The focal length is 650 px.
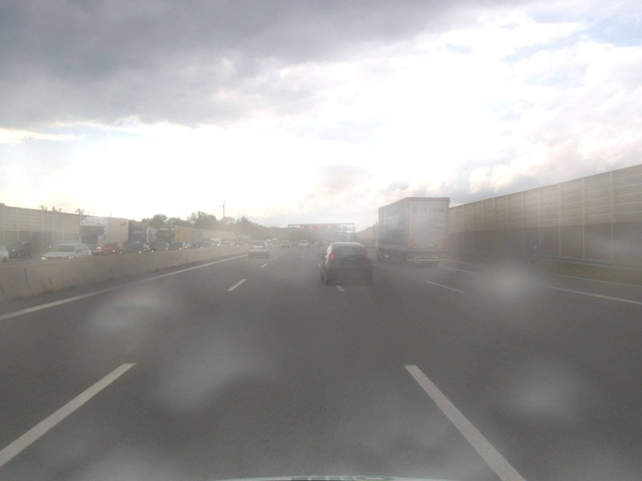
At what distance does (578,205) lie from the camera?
45174 millimetres

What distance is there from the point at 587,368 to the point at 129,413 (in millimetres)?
5341

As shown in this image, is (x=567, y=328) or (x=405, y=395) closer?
(x=405, y=395)

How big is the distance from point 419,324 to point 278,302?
5.31 meters

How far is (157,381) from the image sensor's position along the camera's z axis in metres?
7.06

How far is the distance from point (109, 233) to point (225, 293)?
2180 inches

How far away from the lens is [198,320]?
12.3 meters

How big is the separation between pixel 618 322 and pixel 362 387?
25.9ft

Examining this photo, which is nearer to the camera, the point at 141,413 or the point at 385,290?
the point at 141,413

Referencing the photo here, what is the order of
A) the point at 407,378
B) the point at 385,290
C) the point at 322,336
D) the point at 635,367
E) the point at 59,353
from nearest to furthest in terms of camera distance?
the point at 407,378, the point at 635,367, the point at 59,353, the point at 322,336, the point at 385,290

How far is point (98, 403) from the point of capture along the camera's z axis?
20.2ft

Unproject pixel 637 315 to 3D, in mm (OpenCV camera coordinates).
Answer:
(6765, 1534, 13986)

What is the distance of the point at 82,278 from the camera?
68.7 feet

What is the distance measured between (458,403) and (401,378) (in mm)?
1272

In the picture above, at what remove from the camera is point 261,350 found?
29.5 feet

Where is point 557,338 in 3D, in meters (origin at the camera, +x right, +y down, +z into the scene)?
(3.72, 1.47, 10.29)

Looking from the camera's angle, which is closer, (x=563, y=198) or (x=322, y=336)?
(x=322, y=336)

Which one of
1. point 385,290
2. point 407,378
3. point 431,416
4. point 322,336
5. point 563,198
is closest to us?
point 431,416

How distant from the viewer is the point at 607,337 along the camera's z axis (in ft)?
34.6

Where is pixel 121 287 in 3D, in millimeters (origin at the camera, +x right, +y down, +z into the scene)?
(-6377, 1441, 20596)

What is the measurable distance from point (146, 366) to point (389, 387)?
9.86ft

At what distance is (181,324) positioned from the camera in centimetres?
1178

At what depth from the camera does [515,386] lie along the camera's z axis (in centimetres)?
692
